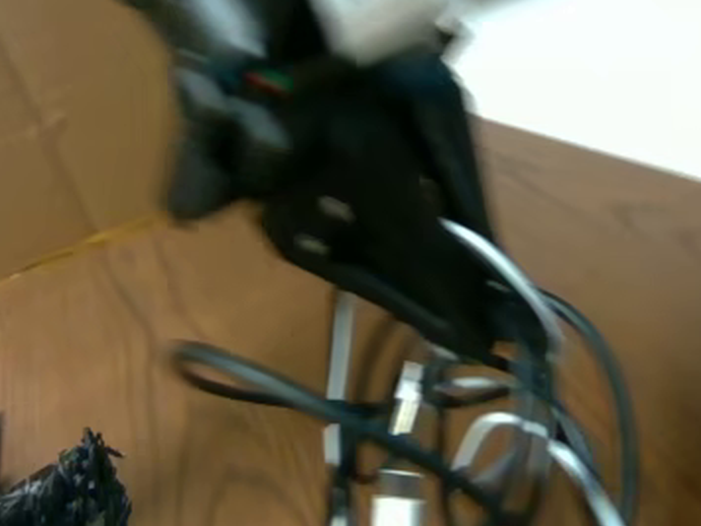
If you measured straight from point 479,221 to point 615,83 with a ruler, what would you get?
[A] 600.2 centimeters [B] 284.8 centimeters [C] 135.1 centimeters [D] 64.1 centimeters
[D]

Using depth, how far is point 440,243 from point 700,278?
[A] 85.6 centimeters [B] 44.4 centimeters
[B]

At what distance from the camera does point 615,83 appear?
[A] 72.6 centimeters [B] 41.6 centimeters
[A]

